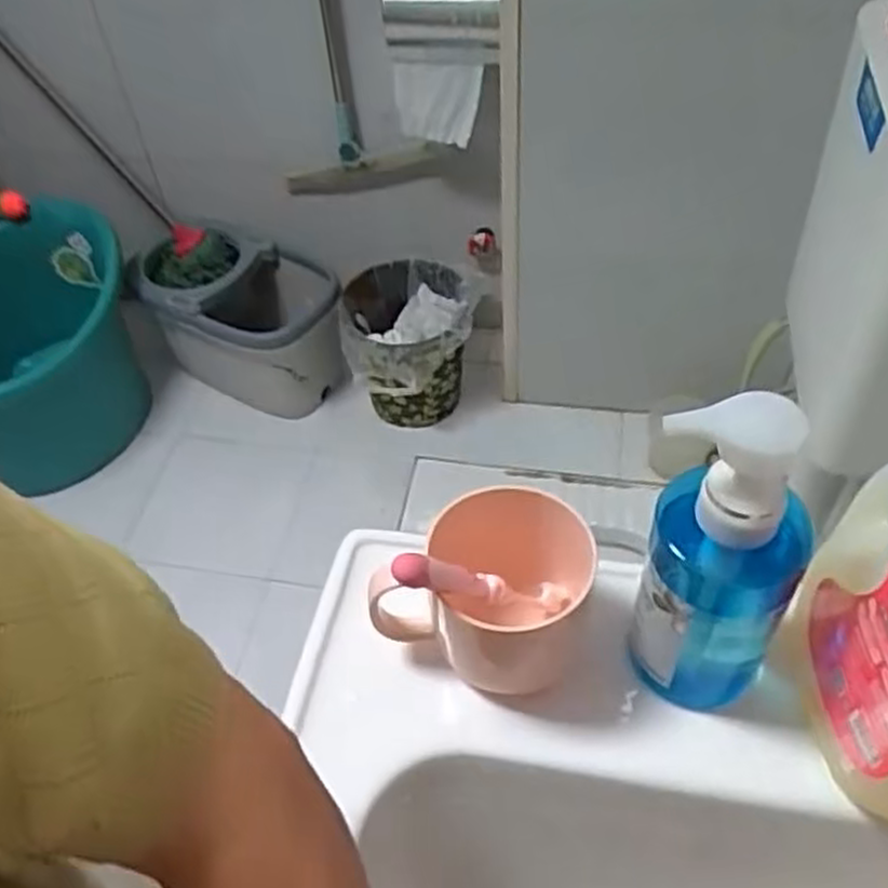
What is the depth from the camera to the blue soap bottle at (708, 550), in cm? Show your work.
Edges: (750, 390), (704, 711)
True size across the line of sight ≈ 15.2 cm
Size in pixels = √((750 − 704)² + (711 − 390)²) = 324 px
Focal length ≈ 830 px
Distance from the camera = focal length × true size ÷ size in pixels = 830 × 15.2 ÷ 324 = 38.9 cm
